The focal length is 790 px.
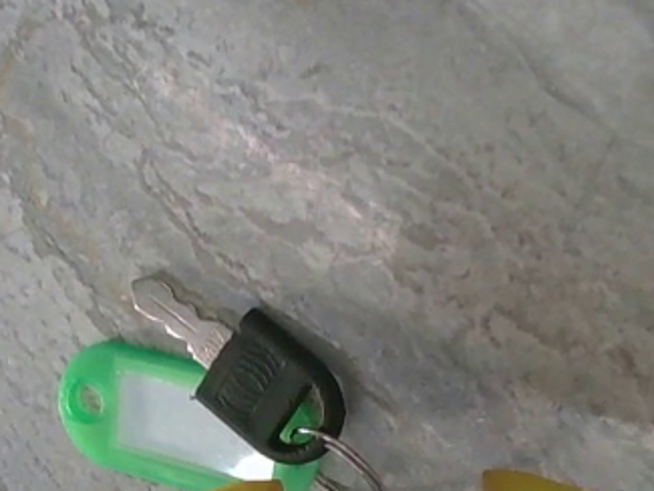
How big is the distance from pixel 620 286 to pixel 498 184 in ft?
0.068

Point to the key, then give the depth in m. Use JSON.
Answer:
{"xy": [202, 417], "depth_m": 0.130}

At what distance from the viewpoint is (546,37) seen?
9.4cm

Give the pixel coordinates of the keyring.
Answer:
(256, 383)

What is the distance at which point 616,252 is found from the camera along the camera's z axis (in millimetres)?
98

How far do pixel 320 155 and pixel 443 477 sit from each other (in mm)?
52

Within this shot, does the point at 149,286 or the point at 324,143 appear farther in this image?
the point at 149,286

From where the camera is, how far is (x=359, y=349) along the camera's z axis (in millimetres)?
118

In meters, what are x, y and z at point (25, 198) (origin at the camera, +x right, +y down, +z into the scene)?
(-0.051, -0.008, 0.135)

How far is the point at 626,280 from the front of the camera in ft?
0.324

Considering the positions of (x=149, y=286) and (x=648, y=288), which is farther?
(x=149, y=286)

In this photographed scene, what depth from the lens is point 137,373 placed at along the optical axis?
5.25 inches

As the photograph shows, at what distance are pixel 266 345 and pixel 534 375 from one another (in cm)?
3.9

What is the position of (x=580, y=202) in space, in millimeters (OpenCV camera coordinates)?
(32, -6, 98)

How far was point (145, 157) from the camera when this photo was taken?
0.402 ft

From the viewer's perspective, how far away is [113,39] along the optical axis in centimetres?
11.8

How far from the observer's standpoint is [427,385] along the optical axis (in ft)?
0.379

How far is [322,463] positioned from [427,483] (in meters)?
0.017
